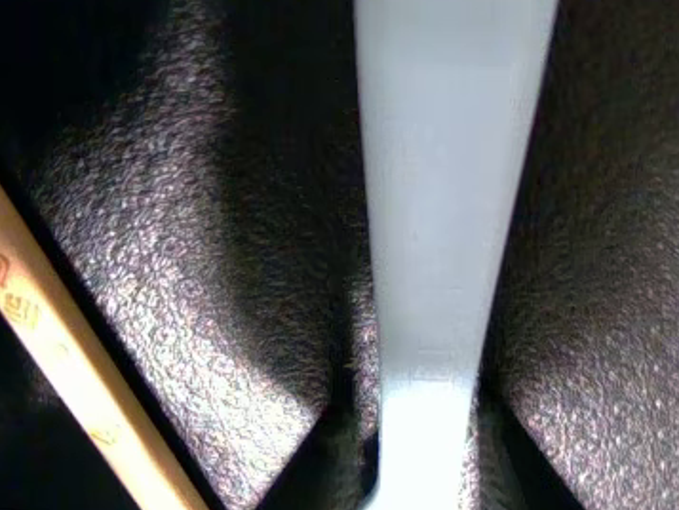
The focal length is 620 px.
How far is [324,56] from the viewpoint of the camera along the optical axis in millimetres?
72

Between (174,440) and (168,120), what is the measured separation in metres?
0.052

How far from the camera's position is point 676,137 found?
0.071 m

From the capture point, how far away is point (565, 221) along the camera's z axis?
0.252 ft

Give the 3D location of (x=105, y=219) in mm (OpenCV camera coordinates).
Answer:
(-31, -5, 87)

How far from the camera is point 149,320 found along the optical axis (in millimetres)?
93

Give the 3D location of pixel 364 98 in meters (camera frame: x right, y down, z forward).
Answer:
(0.003, -0.019, 0.072)

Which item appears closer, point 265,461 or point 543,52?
point 543,52

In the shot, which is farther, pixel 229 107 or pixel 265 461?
pixel 265 461

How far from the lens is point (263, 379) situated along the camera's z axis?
3.76 inches

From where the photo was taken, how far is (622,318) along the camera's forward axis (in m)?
0.083

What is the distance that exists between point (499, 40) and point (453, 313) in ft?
0.117

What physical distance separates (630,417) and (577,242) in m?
0.032

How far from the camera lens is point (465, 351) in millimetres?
85

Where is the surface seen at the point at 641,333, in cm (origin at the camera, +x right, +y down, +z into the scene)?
(4.3, 1.1, 8.3)

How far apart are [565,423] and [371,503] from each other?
0.108 ft

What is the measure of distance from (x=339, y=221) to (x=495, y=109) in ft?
0.081

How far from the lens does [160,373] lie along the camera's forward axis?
3.84 inches

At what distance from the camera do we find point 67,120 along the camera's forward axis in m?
0.081
